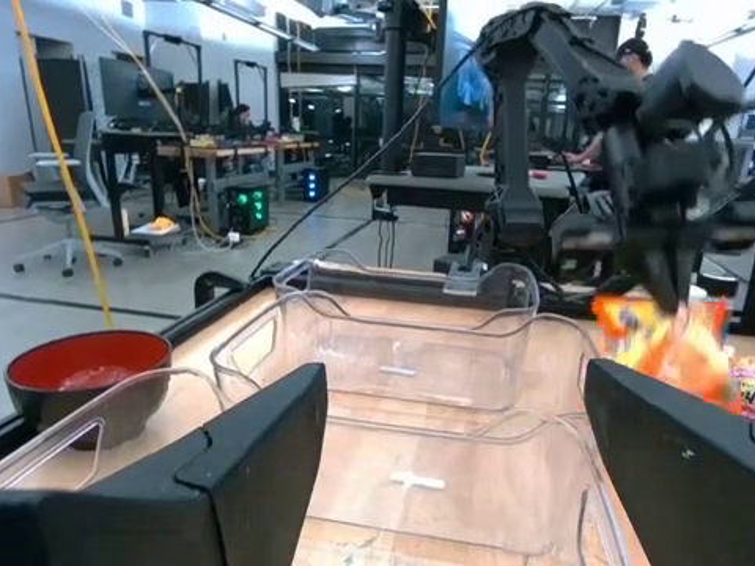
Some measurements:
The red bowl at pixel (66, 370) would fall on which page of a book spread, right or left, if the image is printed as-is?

left

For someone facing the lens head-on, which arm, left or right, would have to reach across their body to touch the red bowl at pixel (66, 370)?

left

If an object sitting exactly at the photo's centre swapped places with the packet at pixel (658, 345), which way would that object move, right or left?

right

